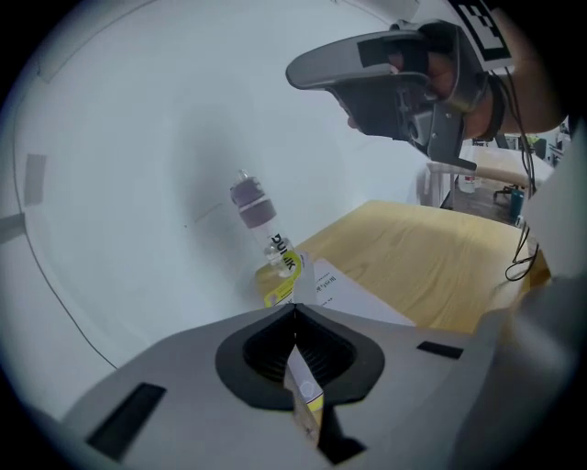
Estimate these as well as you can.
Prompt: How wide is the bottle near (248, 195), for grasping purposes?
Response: 67 millimeters

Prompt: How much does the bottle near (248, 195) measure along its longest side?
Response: 275 millimeters

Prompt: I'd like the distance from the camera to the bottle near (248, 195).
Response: 293 millimeters

